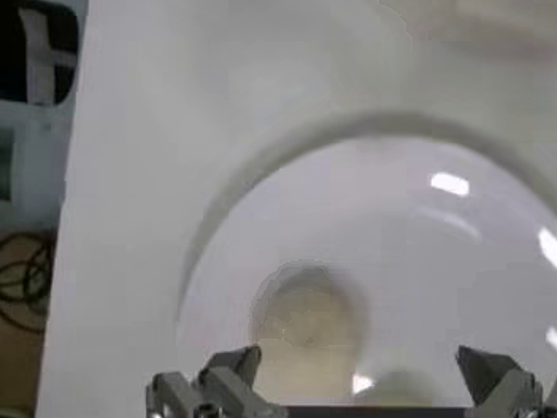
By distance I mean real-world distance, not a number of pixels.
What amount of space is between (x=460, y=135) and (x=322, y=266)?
150 mm

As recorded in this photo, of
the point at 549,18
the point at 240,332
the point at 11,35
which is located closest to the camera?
the point at 549,18

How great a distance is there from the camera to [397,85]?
0.406m

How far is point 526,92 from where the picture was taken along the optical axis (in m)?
0.403

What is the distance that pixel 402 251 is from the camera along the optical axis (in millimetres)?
393

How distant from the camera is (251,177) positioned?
40.4cm

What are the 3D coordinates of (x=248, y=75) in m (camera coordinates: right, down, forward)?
(-0.022, -0.102, 0.410)

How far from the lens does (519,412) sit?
150 mm

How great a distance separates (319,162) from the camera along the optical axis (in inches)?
15.01

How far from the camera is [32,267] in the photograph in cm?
114.1

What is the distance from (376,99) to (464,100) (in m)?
0.070

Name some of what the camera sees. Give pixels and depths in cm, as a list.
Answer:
- bun (305,320): 39.1 cm

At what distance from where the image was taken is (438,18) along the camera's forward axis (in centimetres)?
40.9

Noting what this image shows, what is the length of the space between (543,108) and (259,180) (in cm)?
23.5

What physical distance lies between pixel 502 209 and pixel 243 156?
0.203 meters

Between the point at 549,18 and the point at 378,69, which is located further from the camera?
the point at 378,69

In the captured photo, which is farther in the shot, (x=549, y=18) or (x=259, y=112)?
(x=259, y=112)

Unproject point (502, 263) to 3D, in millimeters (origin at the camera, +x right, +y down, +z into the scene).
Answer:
(176, 42, 389)
